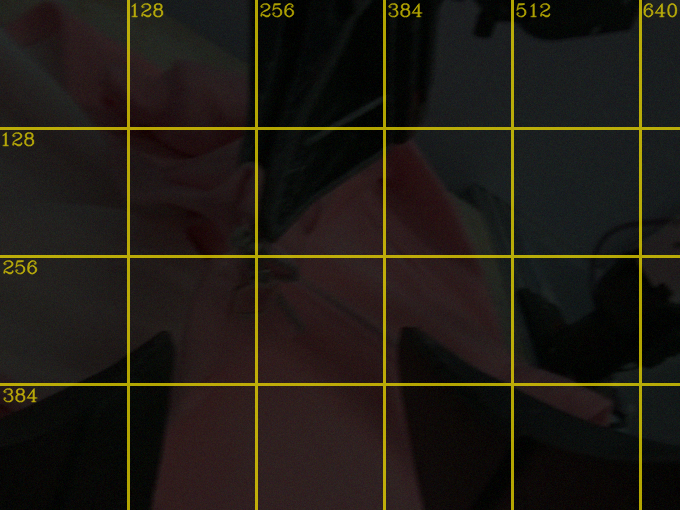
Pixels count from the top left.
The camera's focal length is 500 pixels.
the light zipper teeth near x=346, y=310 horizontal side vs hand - right
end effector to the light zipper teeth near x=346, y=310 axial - 122 mm
